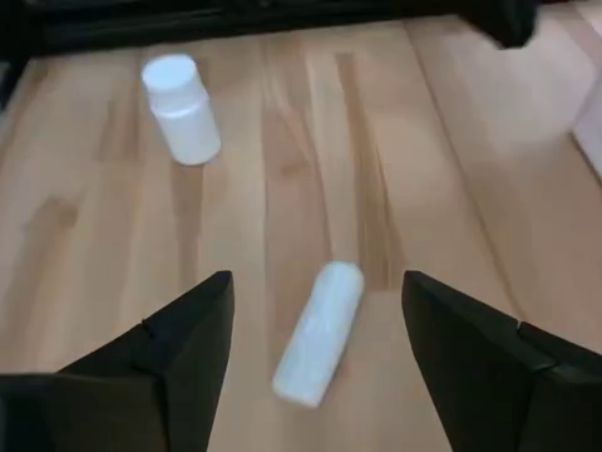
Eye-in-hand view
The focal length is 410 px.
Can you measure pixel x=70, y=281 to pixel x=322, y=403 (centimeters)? Roughly 17.7 centimeters.
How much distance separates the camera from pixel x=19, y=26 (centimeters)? Around 37.4 centimeters.
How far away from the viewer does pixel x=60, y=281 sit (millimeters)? Depth: 261 millimeters.
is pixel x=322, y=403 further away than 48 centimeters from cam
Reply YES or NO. NO
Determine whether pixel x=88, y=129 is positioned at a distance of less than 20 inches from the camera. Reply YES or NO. YES
